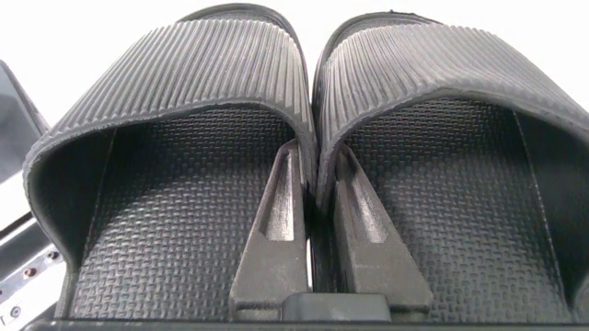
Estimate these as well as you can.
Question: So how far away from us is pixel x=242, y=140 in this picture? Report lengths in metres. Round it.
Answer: 0.12 metres

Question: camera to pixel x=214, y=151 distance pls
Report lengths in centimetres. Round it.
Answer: 12 centimetres

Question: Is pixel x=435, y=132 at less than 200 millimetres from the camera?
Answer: yep

